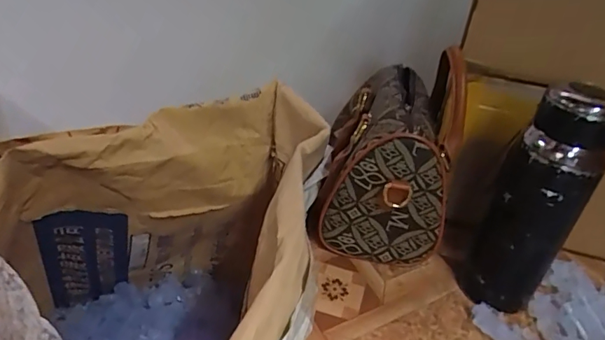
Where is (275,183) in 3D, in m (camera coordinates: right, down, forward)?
(-0.043, 0.022, 0.750)

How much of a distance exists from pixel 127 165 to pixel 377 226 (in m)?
0.328

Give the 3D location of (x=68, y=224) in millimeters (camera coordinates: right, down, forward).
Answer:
(-341, 79, 691)

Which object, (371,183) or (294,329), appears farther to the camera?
(371,183)

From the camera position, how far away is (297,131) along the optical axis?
63.5cm

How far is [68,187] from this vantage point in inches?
24.52

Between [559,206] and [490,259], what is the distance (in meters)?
0.101

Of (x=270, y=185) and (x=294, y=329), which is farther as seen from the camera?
(x=270, y=185)

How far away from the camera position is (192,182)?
0.665 m

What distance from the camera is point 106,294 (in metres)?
0.836

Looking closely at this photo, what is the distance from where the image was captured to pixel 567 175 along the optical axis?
38.8cm

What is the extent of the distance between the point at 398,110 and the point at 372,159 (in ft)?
0.230

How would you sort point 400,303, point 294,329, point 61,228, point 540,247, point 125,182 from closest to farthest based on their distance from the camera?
point 294,329
point 540,247
point 400,303
point 125,182
point 61,228

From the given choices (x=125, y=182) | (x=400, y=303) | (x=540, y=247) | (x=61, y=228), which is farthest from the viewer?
(x=61, y=228)

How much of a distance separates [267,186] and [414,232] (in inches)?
11.86

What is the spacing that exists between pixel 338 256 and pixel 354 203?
7.2cm

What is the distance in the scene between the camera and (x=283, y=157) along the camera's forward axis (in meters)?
0.689

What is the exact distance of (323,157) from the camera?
22.80 inches

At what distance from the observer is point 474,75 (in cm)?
51.7

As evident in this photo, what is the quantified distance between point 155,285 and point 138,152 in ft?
1.242

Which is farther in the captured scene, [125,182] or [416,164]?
[125,182]

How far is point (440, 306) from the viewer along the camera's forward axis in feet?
1.579

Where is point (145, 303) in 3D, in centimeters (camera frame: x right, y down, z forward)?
(-27.2, 23.2, 81.8)
